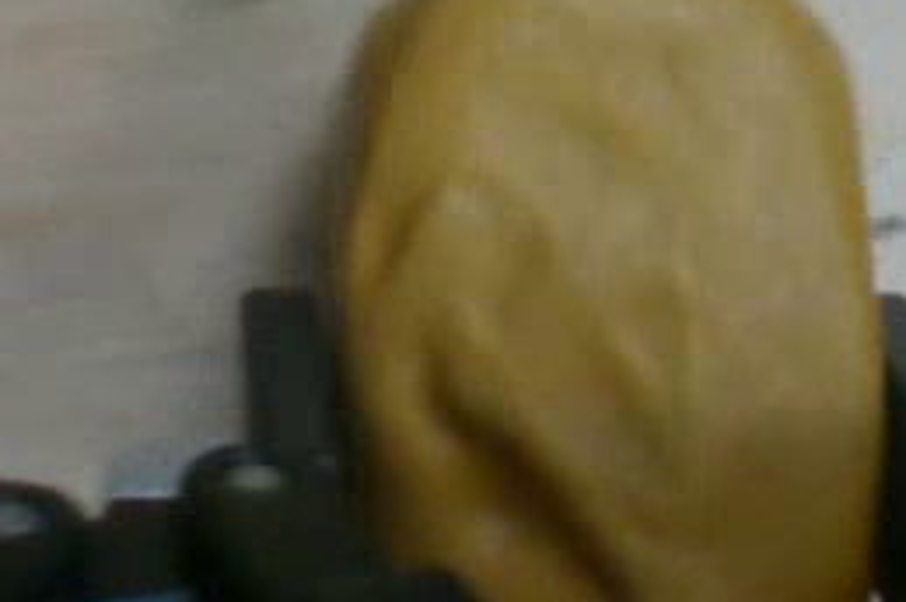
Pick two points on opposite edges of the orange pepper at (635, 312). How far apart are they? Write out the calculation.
Actual span ≈ 4.2 cm
Edges: (345, 340), (871, 291)
Apparent span = √((871 − 345)² + (340 − 291)²) = 528 px
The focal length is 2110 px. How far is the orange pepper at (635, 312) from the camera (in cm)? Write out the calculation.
Depth = focal length × actual span ÷ apparent span = 2110 × 4.2 ÷ 528 = 16.8 cm
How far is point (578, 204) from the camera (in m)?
0.170
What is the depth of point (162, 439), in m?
0.227
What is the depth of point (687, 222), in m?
0.169
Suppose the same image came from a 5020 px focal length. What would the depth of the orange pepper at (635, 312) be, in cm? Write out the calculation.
Depth = focal length × actual span ÷ apparent span = 5020 × 4.2 ÷ 528 = 39.9 cm
